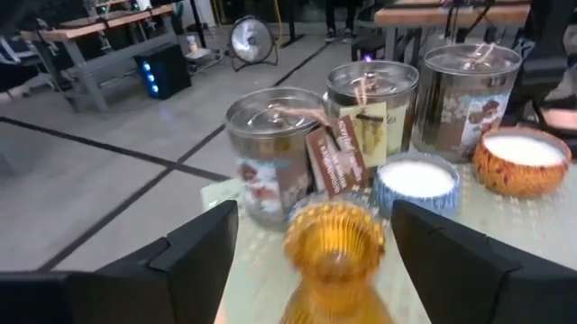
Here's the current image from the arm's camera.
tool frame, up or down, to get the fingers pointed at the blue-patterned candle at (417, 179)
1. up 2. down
2
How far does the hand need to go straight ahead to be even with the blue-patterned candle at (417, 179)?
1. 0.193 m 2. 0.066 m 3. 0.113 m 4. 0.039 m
3
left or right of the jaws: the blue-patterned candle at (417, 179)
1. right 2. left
1
